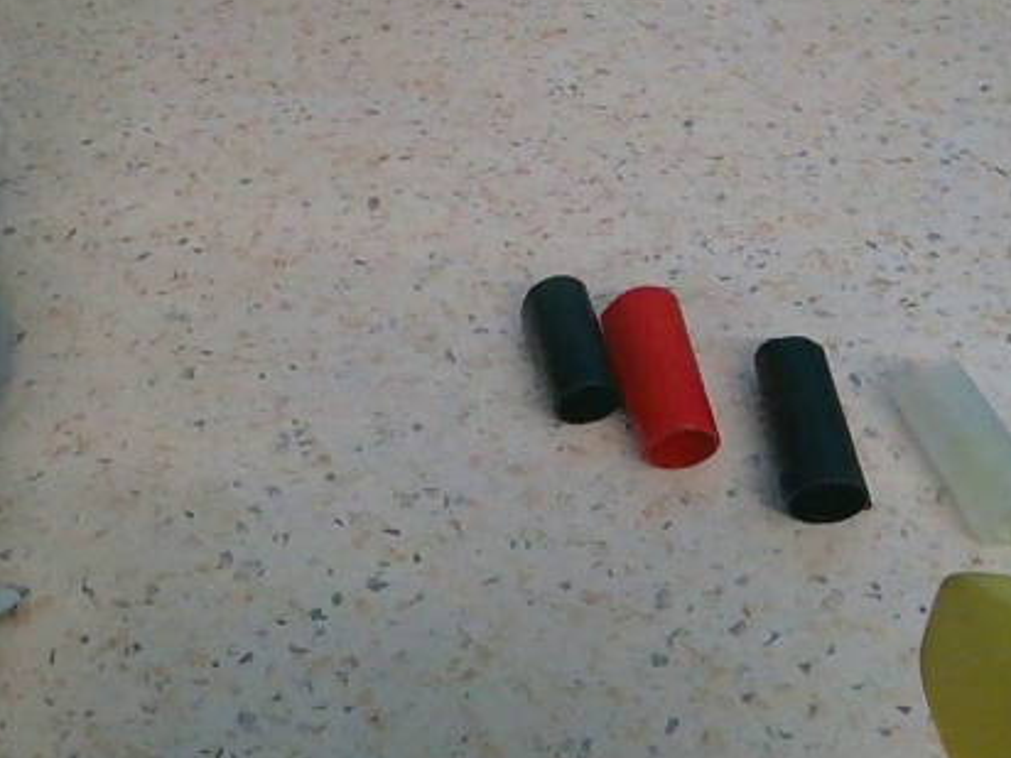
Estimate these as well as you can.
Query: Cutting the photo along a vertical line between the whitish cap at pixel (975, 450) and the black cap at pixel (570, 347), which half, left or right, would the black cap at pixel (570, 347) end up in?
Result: left
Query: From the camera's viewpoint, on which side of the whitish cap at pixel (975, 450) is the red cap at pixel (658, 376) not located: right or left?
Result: right
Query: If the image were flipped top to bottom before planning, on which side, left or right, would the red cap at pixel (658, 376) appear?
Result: right
